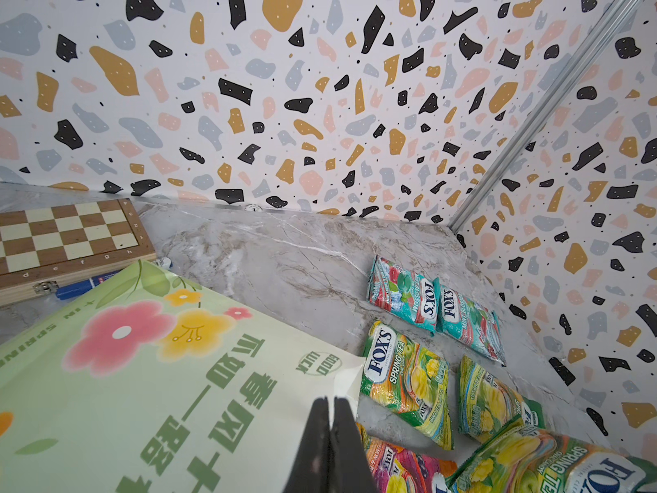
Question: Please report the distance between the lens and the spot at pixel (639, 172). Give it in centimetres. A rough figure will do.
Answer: 53

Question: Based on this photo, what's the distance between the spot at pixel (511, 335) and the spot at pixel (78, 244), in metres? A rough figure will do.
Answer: 0.80

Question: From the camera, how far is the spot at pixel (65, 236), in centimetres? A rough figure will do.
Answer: 38

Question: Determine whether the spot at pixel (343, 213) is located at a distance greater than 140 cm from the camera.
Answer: No

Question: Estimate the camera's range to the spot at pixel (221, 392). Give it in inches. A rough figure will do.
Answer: 6

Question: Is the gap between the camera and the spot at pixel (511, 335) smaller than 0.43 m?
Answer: No

